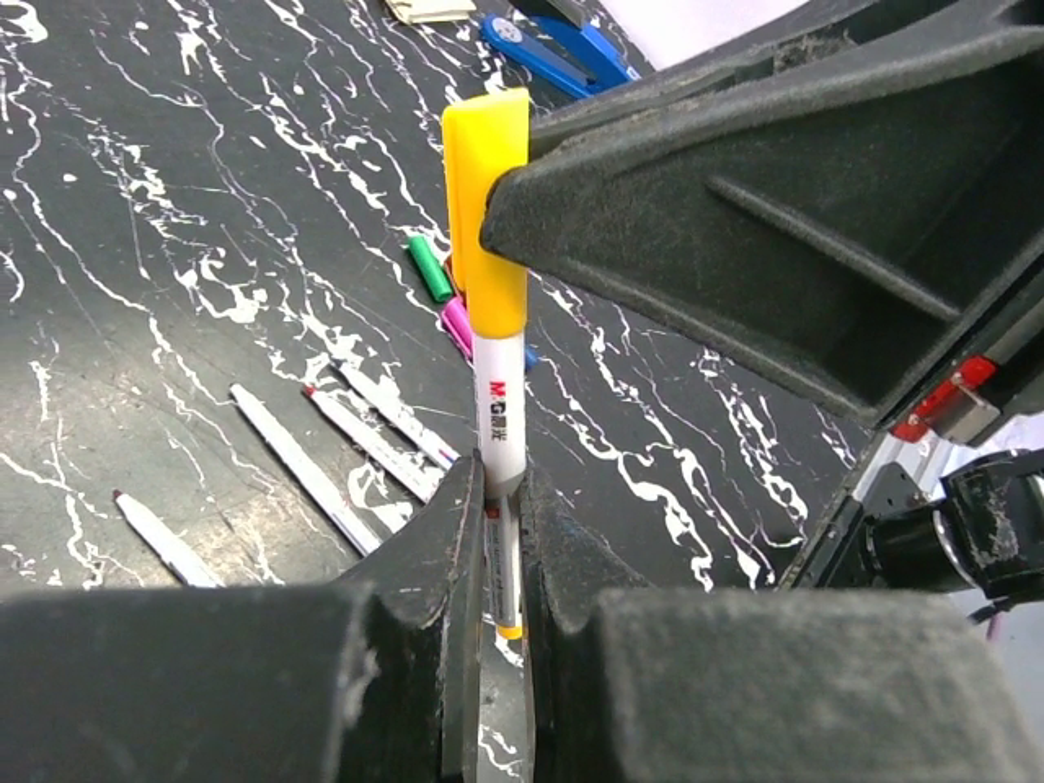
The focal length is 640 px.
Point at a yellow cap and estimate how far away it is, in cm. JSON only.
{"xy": [483, 129], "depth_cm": 9.4}
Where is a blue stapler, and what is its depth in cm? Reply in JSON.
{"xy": [604, 69], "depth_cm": 54.1}
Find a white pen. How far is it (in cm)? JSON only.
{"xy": [172, 550], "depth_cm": 25.5}
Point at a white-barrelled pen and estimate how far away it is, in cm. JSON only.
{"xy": [367, 439], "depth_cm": 31.7}
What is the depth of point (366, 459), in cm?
31.9
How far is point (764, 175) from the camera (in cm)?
10.1
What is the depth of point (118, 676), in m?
0.031
